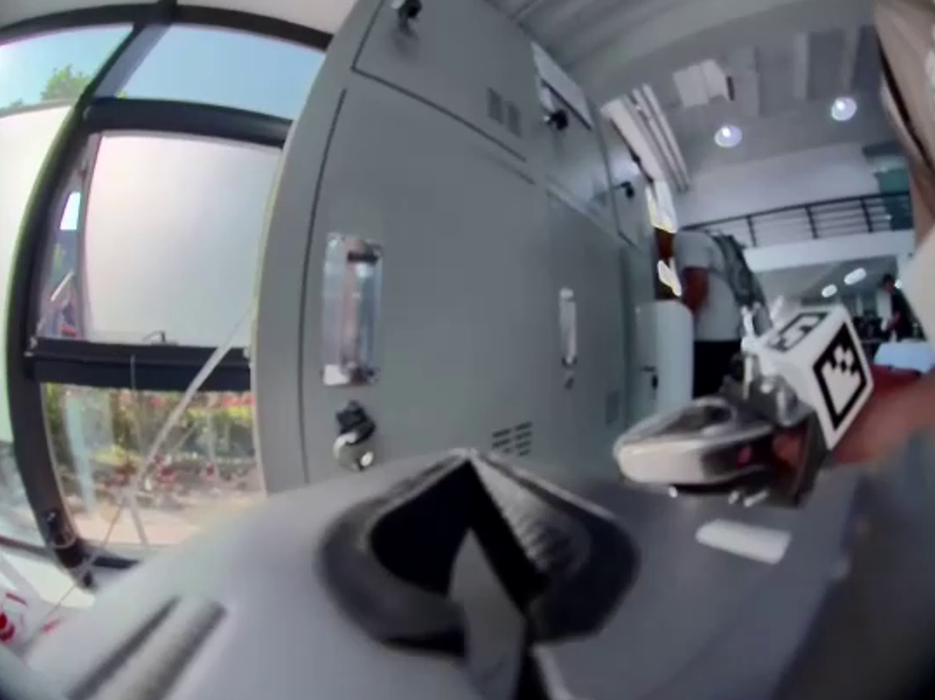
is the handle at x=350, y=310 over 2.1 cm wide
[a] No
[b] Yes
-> b
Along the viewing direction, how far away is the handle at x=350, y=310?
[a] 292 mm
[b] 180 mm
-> b
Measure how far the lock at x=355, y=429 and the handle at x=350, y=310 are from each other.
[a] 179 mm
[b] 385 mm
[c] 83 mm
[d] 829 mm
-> c
